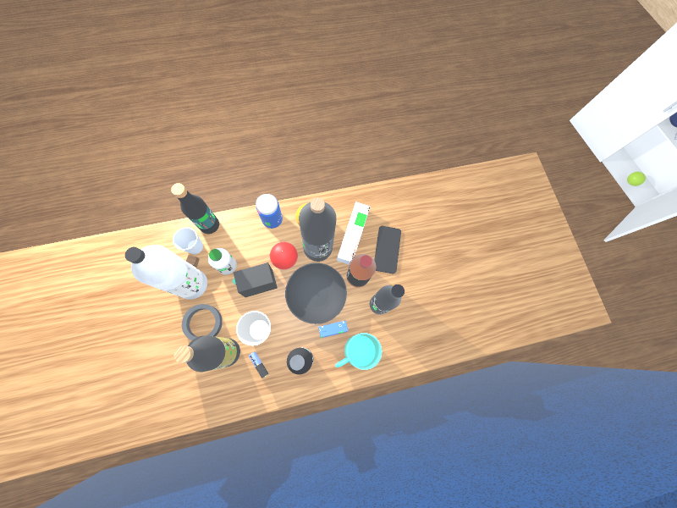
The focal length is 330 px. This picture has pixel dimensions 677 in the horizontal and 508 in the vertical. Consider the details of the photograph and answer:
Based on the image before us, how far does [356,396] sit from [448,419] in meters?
0.64

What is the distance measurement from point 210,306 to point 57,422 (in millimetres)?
458

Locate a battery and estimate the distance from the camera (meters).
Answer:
(258,364), 0.877 meters

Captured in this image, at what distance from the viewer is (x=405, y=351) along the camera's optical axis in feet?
3.04

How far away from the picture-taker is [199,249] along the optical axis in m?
0.95

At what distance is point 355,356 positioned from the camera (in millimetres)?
912

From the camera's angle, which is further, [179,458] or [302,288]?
[179,458]

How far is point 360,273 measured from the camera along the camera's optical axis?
839 mm

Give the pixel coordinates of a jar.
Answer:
(269, 211)

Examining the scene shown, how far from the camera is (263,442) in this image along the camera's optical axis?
116.3 cm

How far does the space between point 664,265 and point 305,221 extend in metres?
2.06

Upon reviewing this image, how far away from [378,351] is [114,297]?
74.2cm

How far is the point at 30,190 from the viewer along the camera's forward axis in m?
1.66

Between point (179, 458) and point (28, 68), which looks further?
point (28, 68)

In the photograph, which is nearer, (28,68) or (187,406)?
(187,406)

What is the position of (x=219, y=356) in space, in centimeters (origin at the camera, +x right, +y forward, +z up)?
(-25.8, 72.0, -22.1)

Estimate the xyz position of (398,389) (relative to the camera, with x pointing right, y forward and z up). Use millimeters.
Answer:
(271, 1505, -616)

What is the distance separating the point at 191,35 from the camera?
6.512 ft

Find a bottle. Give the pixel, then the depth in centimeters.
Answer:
(387, 299), 78.9 centimeters

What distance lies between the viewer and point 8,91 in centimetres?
181.0
